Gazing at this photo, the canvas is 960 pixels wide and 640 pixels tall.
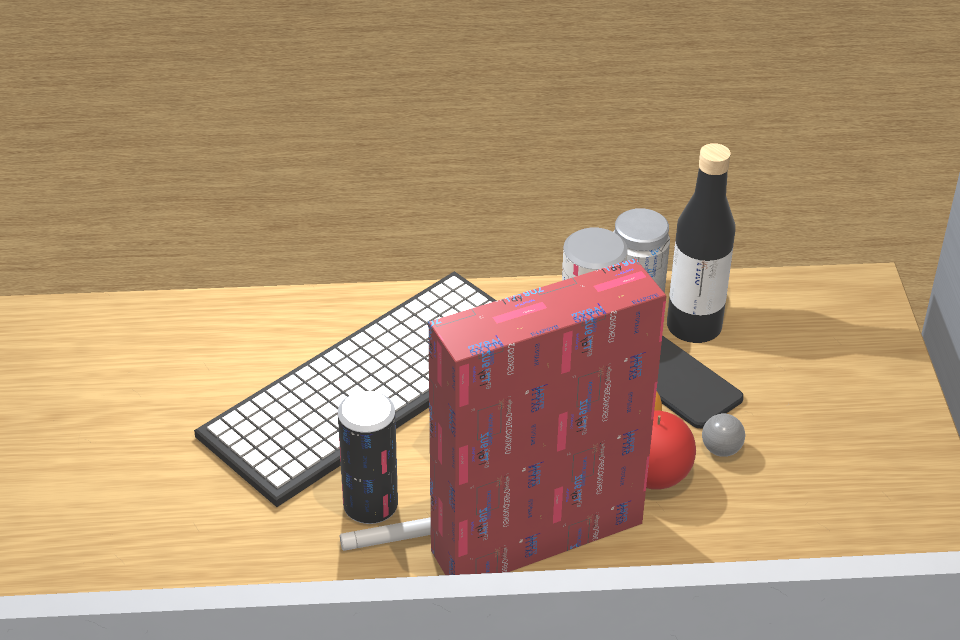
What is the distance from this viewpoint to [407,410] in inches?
72.07

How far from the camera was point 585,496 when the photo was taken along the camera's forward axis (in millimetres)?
1671

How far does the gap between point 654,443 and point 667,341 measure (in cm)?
21.8

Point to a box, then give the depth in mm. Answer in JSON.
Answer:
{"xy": [542, 419], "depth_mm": 1573}

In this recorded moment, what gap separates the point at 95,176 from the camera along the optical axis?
3.313m

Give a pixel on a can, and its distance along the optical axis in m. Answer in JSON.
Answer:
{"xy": [368, 456], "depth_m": 1.668}

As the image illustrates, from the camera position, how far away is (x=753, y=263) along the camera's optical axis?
123.98 inches

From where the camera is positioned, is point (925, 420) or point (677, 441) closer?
point (677, 441)

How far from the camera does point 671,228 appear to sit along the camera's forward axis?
10.558 ft

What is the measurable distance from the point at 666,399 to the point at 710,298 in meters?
0.121

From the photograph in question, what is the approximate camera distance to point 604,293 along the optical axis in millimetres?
1542

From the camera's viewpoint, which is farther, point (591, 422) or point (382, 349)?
point (382, 349)

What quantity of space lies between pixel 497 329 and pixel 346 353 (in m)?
0.412

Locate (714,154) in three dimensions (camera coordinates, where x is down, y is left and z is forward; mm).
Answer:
(-164, -233, 1795)

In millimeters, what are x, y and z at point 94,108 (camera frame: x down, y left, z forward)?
(-406, 741, 3470)

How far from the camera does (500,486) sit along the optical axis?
160.6cm

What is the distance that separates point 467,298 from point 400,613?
729 millimetres

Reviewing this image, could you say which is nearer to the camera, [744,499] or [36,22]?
[744,499]

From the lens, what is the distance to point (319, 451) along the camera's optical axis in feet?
5.849
